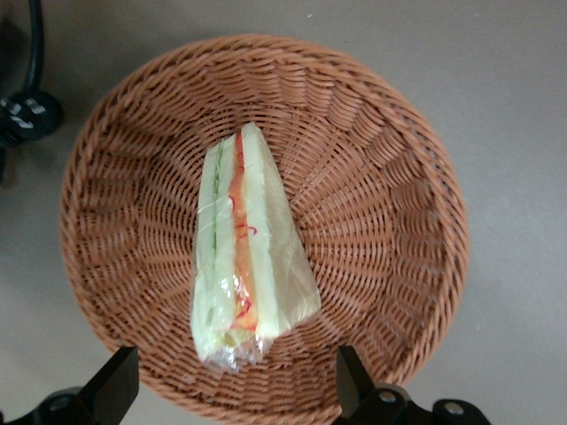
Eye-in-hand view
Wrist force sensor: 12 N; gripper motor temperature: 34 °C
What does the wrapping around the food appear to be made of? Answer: Clear plastic
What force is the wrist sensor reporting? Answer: 12 N
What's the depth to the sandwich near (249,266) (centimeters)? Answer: 20.8
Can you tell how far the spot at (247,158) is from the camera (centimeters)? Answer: 22.9
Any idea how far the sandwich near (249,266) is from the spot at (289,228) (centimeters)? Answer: 4.6
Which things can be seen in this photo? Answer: A round basket, a wrapped sandwich, two black gripper fingers, and a black object with a cable on a grey surface.
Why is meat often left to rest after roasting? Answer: Resting helps the meat keep more of its juices when it is cut.
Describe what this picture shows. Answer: A robot's gripper is poised above a round woven basket that holds a sandwich in clear wrapping.
